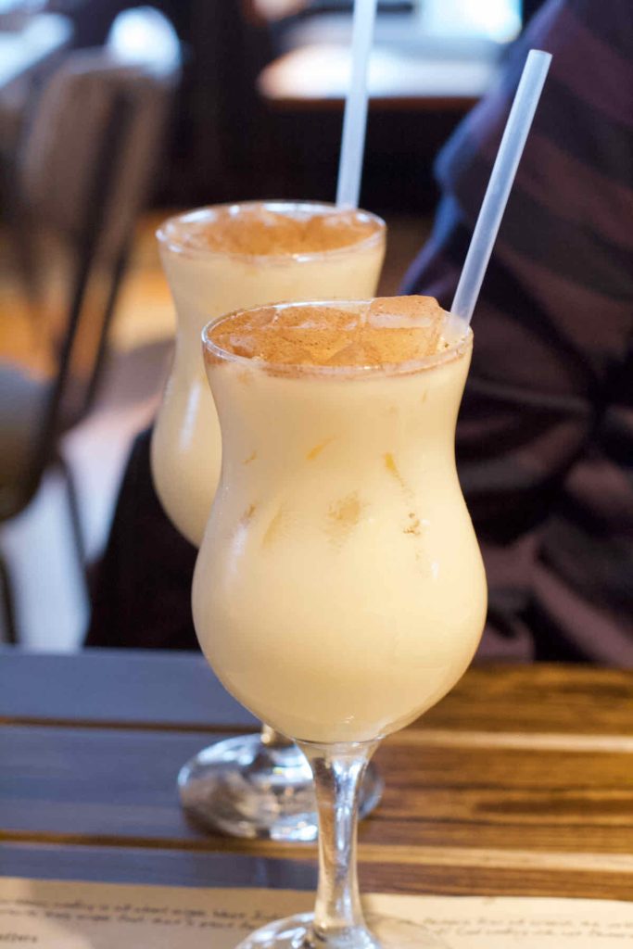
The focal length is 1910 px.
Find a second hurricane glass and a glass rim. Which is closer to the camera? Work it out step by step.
Second hurricane glass: pixel (190, 448), depth: about 64.9 cm
Glass rim: pixel (330, 369), depth: about 51.0 cm
Comparison: 51.0 < 64.9
Closer to the camera: glass rim
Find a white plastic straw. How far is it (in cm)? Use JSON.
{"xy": [500, 183], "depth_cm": 55.4}
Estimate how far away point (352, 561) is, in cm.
52.4
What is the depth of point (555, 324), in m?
0.861
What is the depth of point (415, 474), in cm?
53.7
